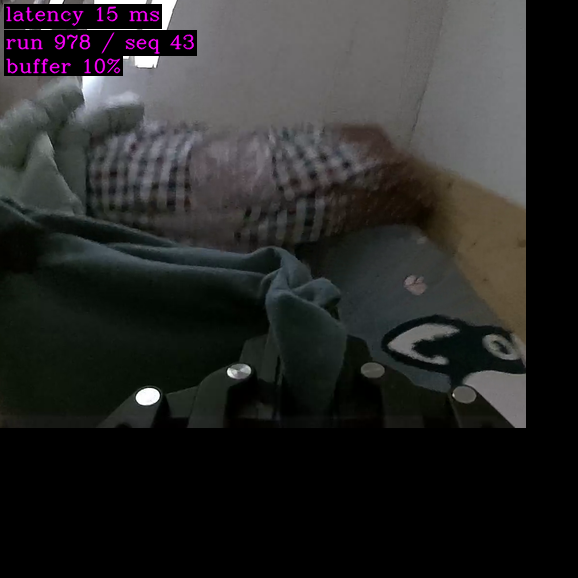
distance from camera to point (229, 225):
81.2 centimeters
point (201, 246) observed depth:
83.4 centimeters
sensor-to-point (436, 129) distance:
97.5 centimeters
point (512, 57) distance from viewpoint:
55.6 centimeters
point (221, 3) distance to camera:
104.6 centimeters
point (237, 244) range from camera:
84.6 centimeters
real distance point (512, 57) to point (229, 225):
97.6 centimeters
